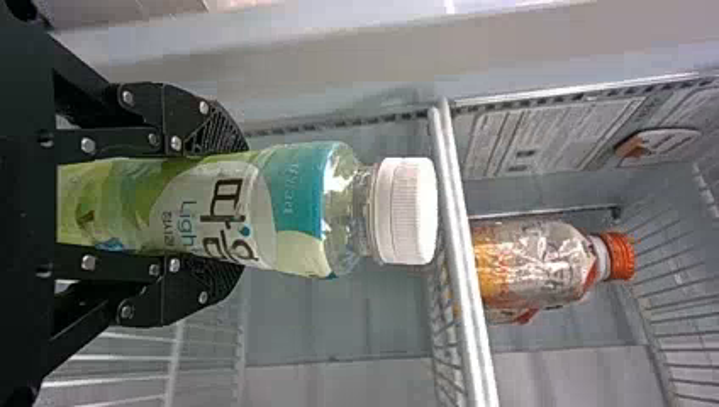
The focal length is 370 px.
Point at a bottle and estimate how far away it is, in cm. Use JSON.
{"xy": [284, 207], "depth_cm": 12.5}
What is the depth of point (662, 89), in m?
0.30
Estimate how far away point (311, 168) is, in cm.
12.9
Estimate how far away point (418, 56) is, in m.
0.26
